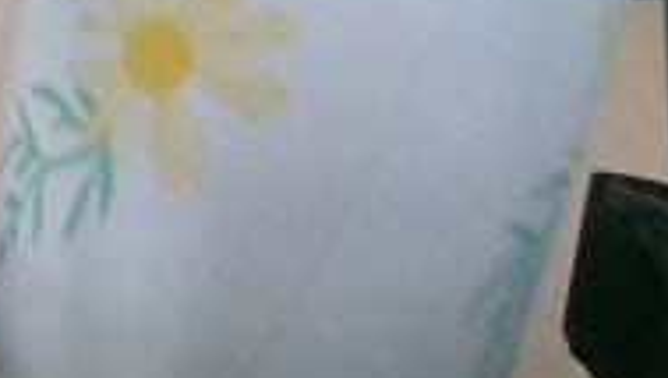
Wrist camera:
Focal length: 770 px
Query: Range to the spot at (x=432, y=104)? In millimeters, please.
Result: 72 mm.
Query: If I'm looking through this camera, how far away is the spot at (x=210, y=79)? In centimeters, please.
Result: 6.1 cm.
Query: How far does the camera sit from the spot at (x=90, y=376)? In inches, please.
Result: 3.1 in.
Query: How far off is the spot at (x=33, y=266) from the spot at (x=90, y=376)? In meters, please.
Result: 0.013 m.
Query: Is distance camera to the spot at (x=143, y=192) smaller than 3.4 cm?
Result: No.
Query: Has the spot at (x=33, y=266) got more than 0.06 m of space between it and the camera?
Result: Yes.
